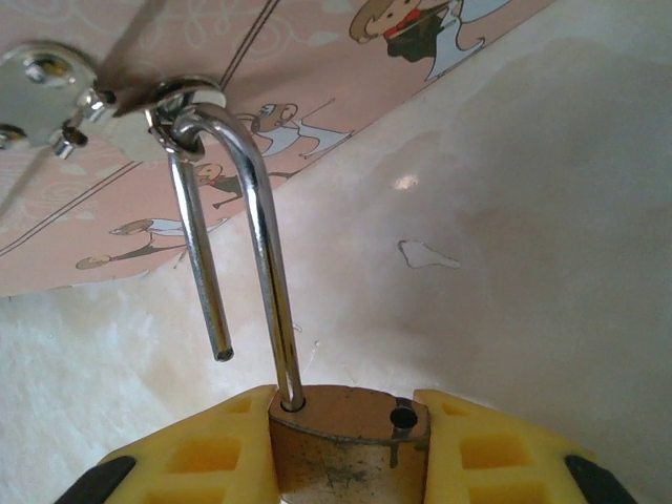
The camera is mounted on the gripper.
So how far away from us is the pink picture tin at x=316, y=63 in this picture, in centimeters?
Around 8.1 cm.
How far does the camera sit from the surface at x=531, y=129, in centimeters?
Maybe 9.0 cm.
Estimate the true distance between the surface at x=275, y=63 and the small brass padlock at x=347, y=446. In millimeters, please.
I get 70 mm.
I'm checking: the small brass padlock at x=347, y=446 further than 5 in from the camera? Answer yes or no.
no
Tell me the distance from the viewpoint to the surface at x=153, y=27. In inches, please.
About 2.4 in from the camera.
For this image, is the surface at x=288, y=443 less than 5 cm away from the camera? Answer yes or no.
no
